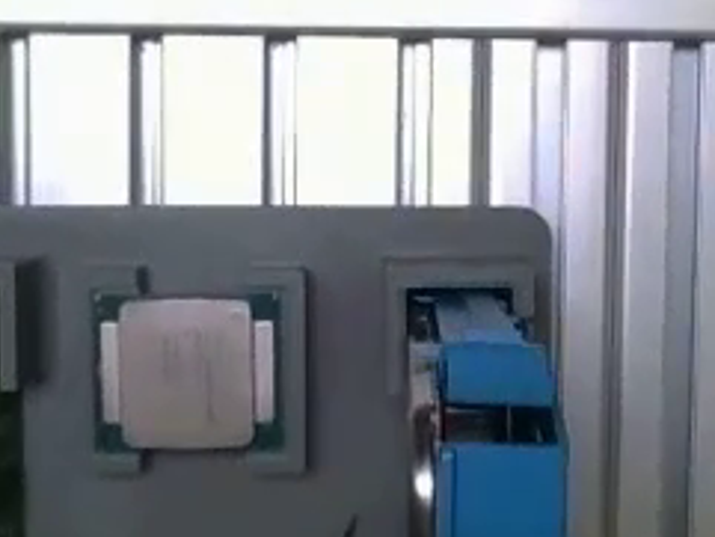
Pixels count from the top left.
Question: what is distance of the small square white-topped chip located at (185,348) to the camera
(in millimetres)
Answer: Approximately 327 millimetres

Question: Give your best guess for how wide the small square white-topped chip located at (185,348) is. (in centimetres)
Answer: Approximately 3.7 centimetres

